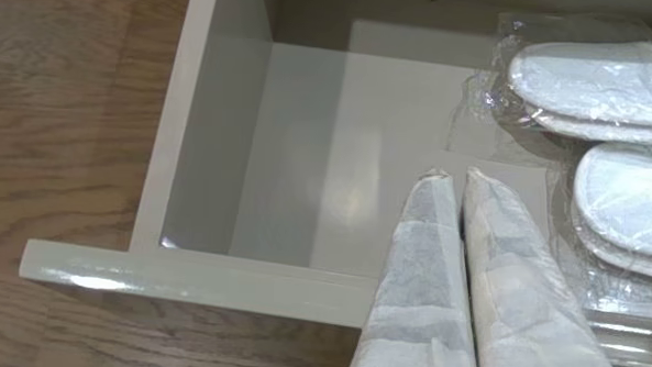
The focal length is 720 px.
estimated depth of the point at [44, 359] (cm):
95
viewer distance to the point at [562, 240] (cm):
53
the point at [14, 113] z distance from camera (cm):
107
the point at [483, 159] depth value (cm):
56
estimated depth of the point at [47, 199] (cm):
102
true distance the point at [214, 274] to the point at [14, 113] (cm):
85
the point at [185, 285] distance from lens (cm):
33
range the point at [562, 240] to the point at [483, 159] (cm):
9
